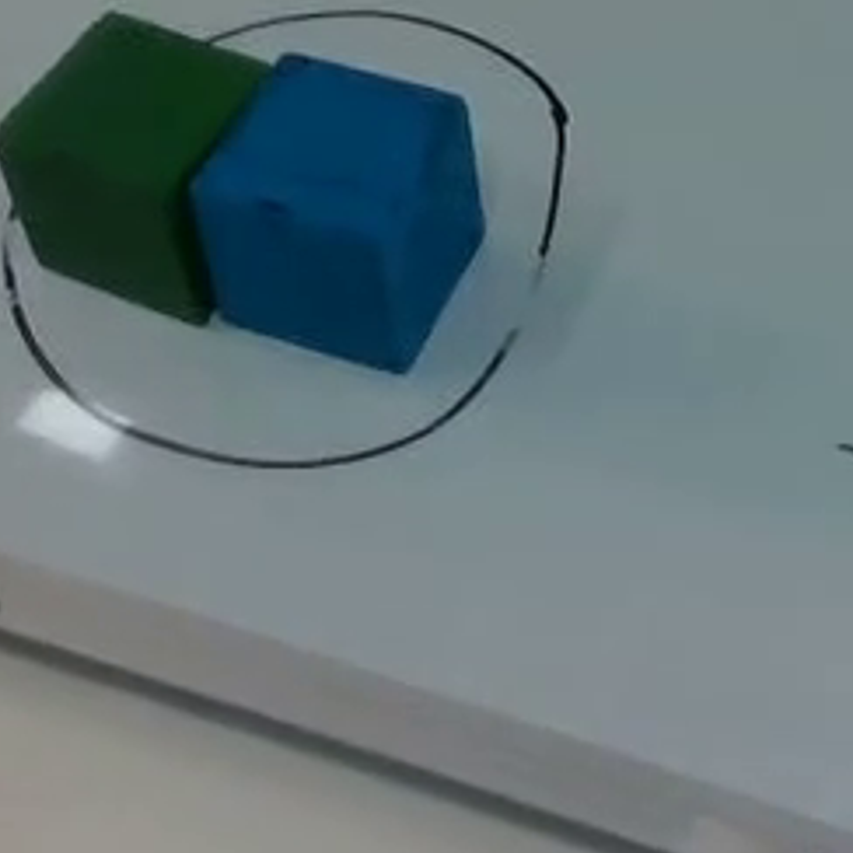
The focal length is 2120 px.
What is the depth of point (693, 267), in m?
0.517
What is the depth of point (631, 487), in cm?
47.3
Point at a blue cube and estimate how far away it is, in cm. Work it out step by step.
Pixel: (340, 204)
Edges: (299, 342), (375, 73)
Apparent span = sqrt((375 - 299)^2 + (342 - 73)^2) = 280 px
Real span: about 6.6 cm
Depth = focal length * real span / apparent span = 2120 * 6.6 / 280 = 50.0 cm
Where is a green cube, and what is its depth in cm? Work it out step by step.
Pixel: (106, 141)
Edges: (82, 282), (165, 33)
Apparent span = sqrt((165 - 82)^2 + (282 - 33)^2) = 262 px
Real span: about 6.3 cm
Depth = focal length * real span / apparent span = 2120 * 6.3 / 262 = 51.0 cm
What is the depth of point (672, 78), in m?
0.565
